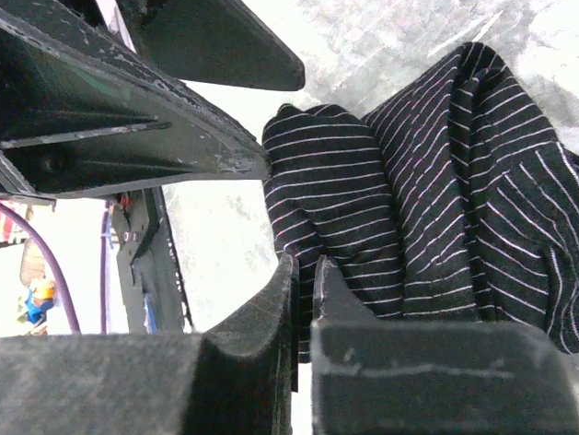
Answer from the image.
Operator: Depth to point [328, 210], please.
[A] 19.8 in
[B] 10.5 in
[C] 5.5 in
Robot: [C]
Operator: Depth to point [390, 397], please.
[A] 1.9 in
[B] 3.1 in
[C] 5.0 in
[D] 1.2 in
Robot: [D]
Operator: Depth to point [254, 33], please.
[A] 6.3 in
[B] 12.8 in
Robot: [A]
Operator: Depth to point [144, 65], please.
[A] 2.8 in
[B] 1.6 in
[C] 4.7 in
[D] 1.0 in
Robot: [C]
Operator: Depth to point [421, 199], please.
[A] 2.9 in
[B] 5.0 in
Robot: [B]
